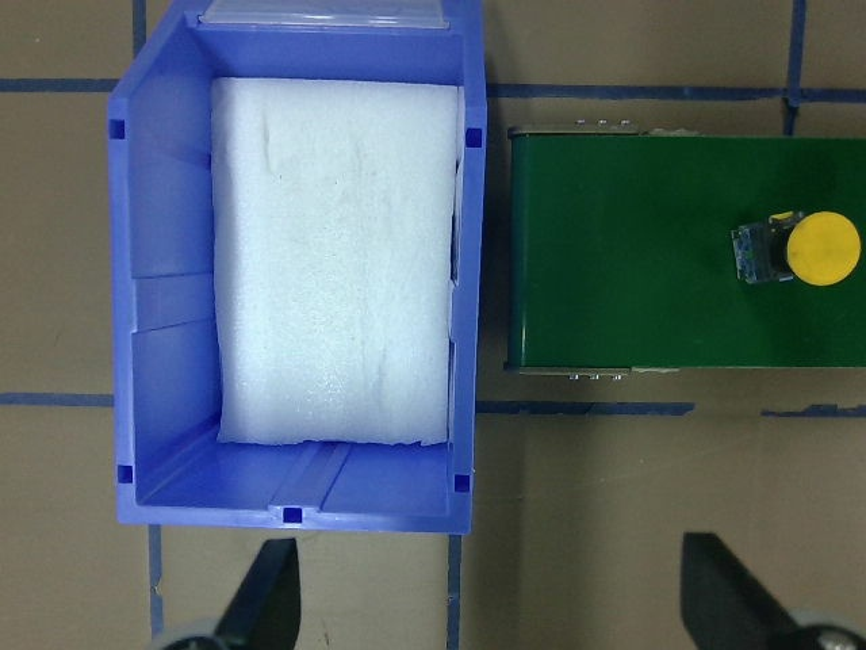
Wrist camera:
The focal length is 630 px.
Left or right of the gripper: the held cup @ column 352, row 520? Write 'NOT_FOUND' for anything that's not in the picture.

NOT_FOUND

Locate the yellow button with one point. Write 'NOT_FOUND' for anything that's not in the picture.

column 822, row 251

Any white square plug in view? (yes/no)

no

